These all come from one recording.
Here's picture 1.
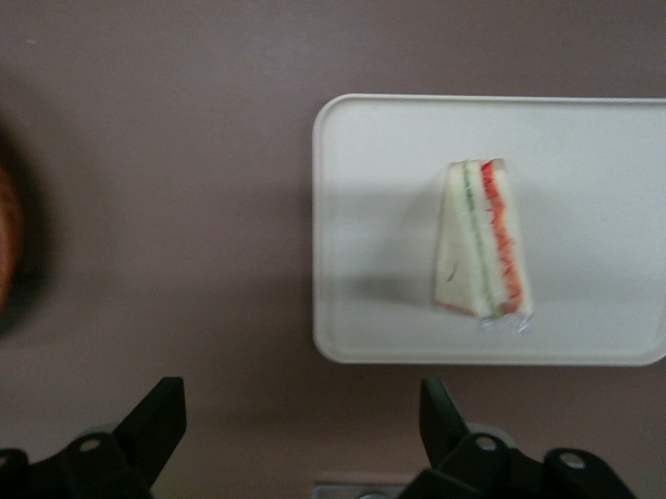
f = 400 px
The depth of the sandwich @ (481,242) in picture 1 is 320 millimeters.
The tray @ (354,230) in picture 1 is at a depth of 388 millimeters.
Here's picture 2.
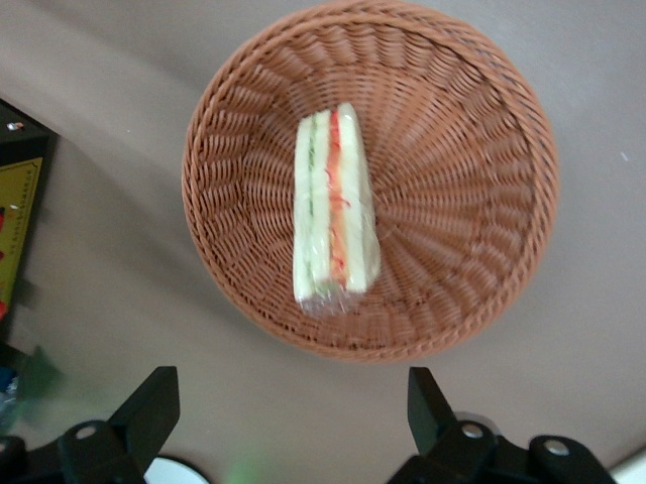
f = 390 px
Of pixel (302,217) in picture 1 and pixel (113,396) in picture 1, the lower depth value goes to pixel (302,217) in picture 1.
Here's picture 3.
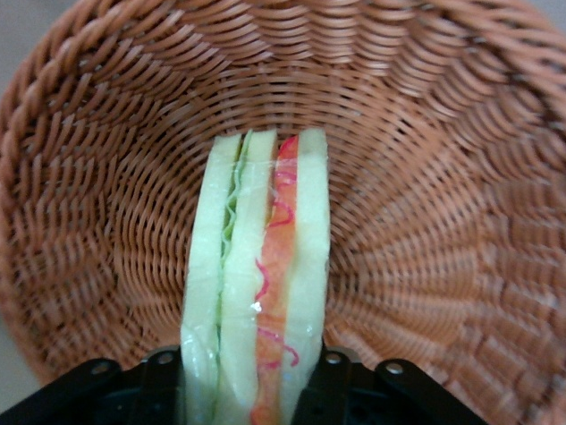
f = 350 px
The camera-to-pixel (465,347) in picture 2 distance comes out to 405 millimeters.
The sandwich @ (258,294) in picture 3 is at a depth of 115 millimeters.
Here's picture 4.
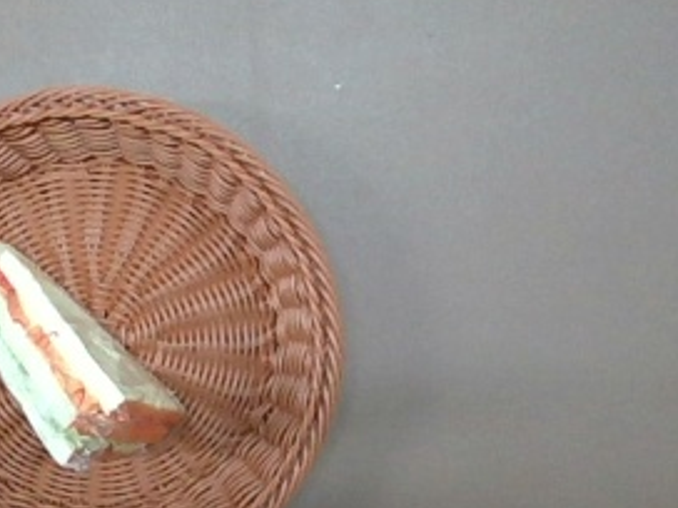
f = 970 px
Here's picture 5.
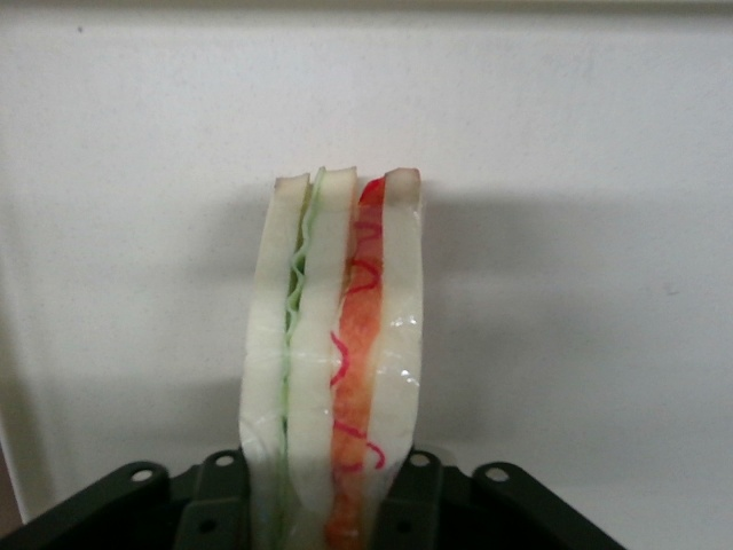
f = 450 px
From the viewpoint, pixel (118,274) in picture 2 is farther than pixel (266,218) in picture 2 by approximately 75 millimeters.
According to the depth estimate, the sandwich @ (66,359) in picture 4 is 492 millimeters from the camera.
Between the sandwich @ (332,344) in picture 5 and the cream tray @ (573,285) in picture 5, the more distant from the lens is the cream tray.
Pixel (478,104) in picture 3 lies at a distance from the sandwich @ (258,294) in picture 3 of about 118 millimeters.
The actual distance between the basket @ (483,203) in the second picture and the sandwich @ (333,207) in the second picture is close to 141 millimeters.
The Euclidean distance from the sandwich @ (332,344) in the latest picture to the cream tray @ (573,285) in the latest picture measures 118 millimeters.
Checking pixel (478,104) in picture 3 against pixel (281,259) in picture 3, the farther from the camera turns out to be pixel (478,104) in picture 3.
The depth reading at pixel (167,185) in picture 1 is 378 millimeters.
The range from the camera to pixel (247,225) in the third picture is 125 millimeters.
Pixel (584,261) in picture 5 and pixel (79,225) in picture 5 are 198 millimeters apart.
